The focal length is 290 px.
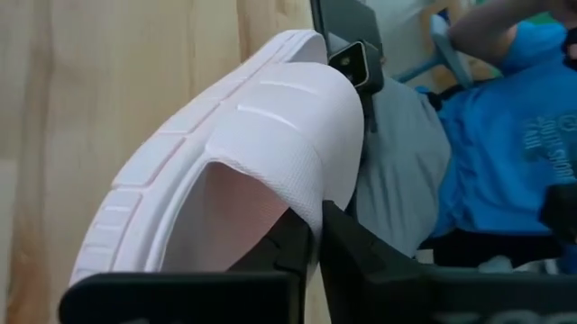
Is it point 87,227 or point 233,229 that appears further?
point 87,227

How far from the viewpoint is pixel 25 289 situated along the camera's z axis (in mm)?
141

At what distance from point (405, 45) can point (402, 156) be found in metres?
2.240

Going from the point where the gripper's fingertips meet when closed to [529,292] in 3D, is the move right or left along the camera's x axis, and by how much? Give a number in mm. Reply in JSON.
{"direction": "right", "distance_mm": 19}

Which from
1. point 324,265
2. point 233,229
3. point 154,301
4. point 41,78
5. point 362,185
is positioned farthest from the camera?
point 362,185

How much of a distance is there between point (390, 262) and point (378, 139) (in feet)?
2.027

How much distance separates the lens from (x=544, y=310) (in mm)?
36

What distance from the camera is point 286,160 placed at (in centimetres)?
9.1

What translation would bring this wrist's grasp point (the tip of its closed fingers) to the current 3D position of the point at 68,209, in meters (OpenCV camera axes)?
(-0.132, 0.006, 0.049)

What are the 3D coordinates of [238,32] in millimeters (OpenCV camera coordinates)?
(-44, -113, 249)

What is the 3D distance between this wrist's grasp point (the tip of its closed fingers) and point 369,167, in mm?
546

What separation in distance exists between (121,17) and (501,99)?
819mm

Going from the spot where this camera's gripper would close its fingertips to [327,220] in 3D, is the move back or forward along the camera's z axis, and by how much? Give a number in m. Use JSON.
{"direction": "back", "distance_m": 0.022}

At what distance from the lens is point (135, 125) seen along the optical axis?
18.2 cm

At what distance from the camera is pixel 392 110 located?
0.688 m

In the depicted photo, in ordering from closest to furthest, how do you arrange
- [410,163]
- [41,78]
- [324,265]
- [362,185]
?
[324,265] < [41,78] < [362,185] < [410,163]

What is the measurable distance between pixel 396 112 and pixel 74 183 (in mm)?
663

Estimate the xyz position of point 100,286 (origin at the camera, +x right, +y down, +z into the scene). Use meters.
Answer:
(-0.023, 0.015, 0.035)

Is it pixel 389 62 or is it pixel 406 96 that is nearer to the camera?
pixel 406 96

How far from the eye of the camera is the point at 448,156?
2.327 feet

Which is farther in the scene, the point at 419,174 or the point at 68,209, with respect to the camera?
the point at 419,174

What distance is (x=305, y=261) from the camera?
6.7 cm

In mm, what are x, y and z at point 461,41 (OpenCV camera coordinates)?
(437, -314, 740)

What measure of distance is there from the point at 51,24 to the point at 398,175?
2.075 feet

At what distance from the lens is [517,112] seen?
2.251ft

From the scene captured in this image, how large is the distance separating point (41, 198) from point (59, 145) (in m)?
0.029

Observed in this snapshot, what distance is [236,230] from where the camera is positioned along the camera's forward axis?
123 millimetres
